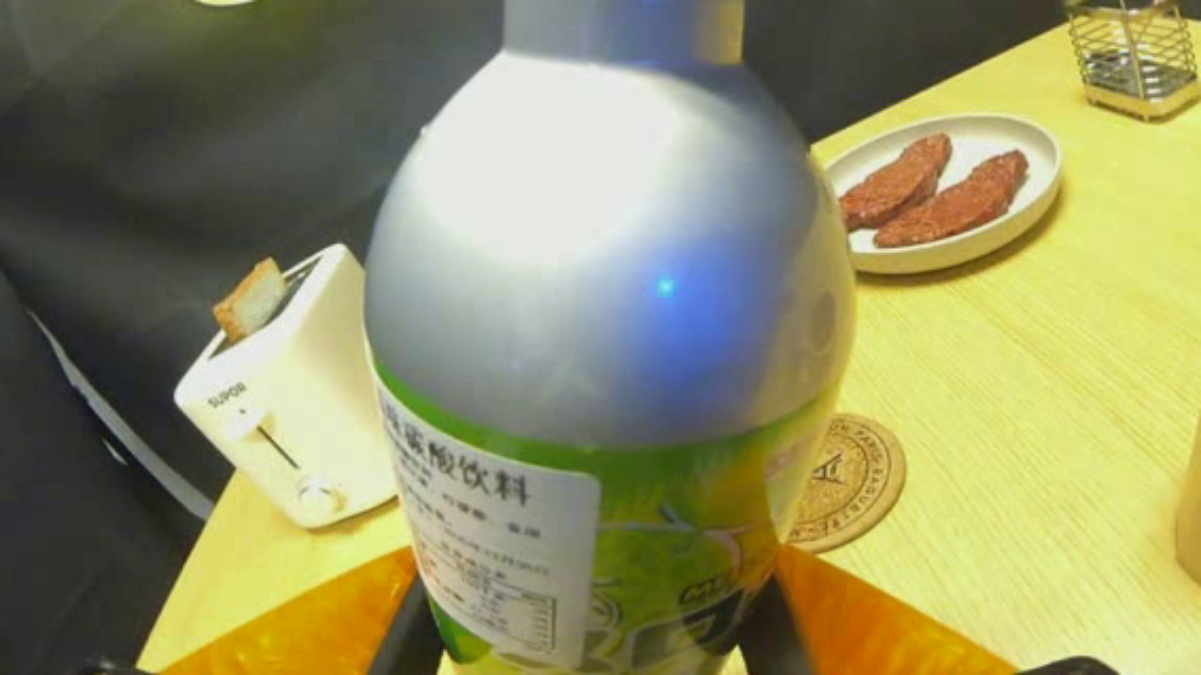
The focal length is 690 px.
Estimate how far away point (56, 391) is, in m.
0.691
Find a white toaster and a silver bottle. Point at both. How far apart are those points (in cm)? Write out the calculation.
White toaster: pixel (289, 395), depth ≈ 39.7 cm
Silver bottle: pixel (607, 289), depth ≈ 6.8 cm
Gap in the image plane ≈ 21.0 cm
Depth gap = 39.7 - 6.8 = 32.9 cm
Distance = √(gap in the image plane² + depth gap²) = √(21.0² + 32.9²) = 39.0 cm
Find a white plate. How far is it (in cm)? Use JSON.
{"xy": [1042, 156], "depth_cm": 43.6}
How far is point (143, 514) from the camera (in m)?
0.718
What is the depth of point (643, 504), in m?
0.077
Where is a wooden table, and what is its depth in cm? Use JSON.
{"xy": [1085, 438], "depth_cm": 25.5}
